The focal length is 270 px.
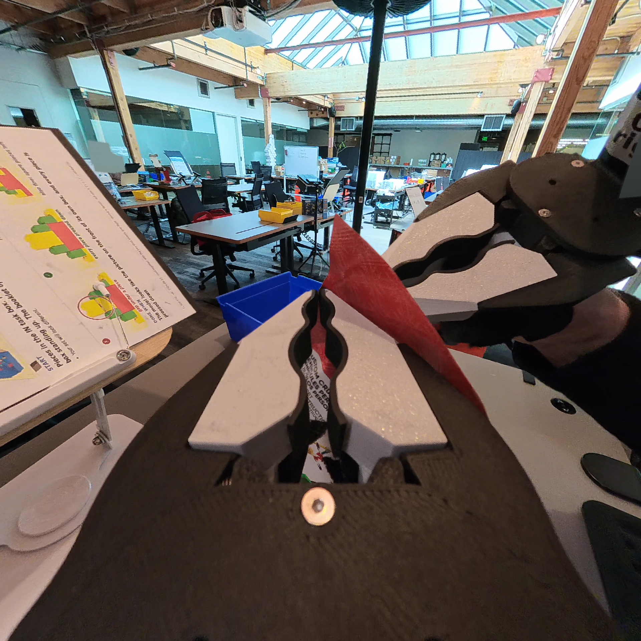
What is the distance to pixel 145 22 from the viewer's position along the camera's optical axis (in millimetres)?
4252

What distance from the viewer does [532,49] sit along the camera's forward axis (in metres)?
4.84

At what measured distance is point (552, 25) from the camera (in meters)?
4.58

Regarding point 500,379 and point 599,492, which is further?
point 500,379

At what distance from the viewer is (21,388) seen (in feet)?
0.73

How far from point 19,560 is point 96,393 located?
0.17 metres

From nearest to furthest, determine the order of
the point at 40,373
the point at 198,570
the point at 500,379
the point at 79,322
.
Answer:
the point at 198,570
the point at 40,373
the point at 79,322
the point at 500,379

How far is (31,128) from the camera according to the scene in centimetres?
31.9

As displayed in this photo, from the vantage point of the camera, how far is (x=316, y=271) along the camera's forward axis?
350.4 cm

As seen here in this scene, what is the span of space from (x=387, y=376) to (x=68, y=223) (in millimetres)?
398

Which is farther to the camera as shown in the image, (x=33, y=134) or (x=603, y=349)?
(x=33, y=134)

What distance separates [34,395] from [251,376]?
0.883ft

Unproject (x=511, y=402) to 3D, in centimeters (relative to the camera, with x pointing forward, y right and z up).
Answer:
(47.3, 33.6, -14.4)

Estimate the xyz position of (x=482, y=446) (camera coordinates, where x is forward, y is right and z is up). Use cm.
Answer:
(6.3, 3.8, -3.0)

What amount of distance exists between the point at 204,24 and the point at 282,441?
233.67 inches

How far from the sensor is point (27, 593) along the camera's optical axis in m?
0.25

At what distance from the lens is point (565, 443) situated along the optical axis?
15.99 inches

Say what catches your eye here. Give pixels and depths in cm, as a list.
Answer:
- blue plastic bin (256, 305): 63.2 cm
- red-sided printed plastic pouch (374, 294): 11.1 cm
